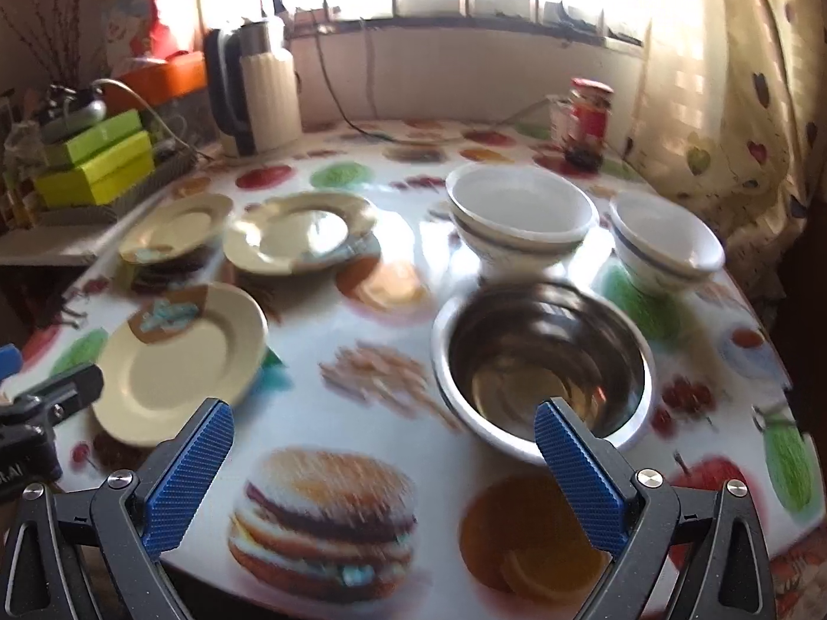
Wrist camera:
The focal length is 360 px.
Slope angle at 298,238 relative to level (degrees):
2 degrees
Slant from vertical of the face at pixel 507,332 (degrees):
44 degrees
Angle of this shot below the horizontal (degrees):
44 degrees
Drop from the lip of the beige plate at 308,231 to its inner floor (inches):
0.5 inches
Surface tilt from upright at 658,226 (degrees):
43 degrees
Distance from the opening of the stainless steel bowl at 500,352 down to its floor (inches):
1.5 inches
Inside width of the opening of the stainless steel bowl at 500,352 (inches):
4.5 inches
